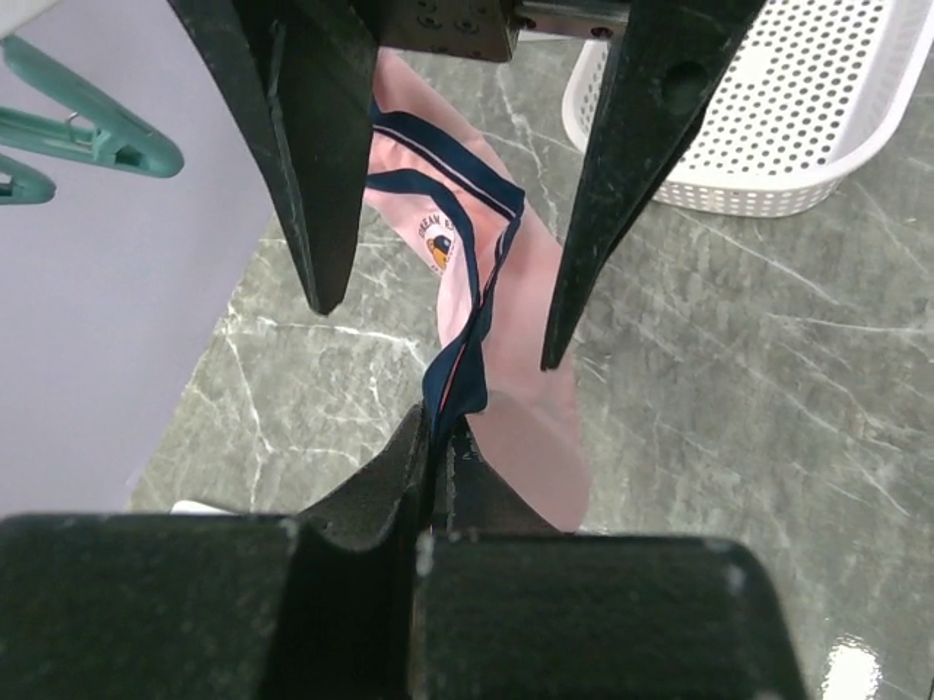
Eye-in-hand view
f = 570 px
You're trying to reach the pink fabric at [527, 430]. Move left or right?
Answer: right
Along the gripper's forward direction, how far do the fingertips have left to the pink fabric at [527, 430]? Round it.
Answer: 2 centimetres
